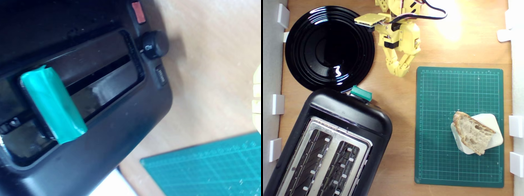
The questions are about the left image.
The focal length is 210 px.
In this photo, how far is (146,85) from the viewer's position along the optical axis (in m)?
0.278

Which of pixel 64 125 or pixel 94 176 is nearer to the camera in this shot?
pixel 64 125

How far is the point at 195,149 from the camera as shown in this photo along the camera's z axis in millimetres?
401

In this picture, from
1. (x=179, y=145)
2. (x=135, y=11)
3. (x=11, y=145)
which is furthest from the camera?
(x=179, y=145)

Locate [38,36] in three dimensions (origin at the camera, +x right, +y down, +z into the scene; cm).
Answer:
(-7.9, -5.3, 18.5)

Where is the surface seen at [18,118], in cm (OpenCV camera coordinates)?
(-8.6, 1.6, 16.6)

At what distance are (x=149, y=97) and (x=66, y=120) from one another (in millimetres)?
141

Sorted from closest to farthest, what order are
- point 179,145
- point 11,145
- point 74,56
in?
point 11,145
point 74,56
point 179,145

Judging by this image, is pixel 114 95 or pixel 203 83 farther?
pixel 203 83

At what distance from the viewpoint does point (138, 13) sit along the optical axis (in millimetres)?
275

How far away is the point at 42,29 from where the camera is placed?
189mm

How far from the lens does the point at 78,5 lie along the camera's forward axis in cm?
21.7

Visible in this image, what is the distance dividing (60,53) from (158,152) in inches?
13.92

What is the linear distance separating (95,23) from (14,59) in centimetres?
9.4

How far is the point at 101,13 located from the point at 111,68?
0.201 feet

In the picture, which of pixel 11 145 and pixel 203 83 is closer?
pixel 11 145

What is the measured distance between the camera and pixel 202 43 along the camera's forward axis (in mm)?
304

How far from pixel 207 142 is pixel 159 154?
0.450 feet

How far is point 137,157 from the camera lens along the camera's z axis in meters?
0.544

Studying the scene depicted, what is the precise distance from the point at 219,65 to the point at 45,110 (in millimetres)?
245

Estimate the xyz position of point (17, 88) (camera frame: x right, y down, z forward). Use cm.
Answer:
(-8.8, -0.7, 16.8)

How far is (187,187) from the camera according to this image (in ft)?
1.541

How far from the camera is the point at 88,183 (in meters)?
0.205
